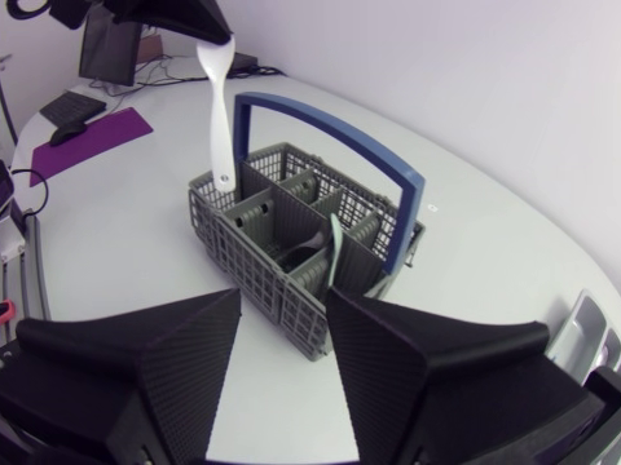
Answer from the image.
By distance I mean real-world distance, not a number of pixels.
I'd like to know the distance between the point at (128, 66) and the point at (487, 144). Round it.
105 centimeters or so.
I'd like to know the distance between the point at (98, 187) and the point at (203, 181). Round it.
32 centimeters or so.
I'd like to know the distance between the point at (65, 164) and the point at (524, 160). Round it.
109 centimeters or so.
nearer the camera? the point at (487, 144) or the point at (98, 187)
That's the point at (98, 187).
Need the farther of the point at (316, 340) and the point at (203, 181) from the camera.
The point at (203, 181) is the farther one.
please estimate depth for the point at (65, 164)
Round it.
I'd say 50 centimeters.
From this vantage point, how far off is the point at (524, 160)? Round it.
It's roughly 55 centimeters from the lens.
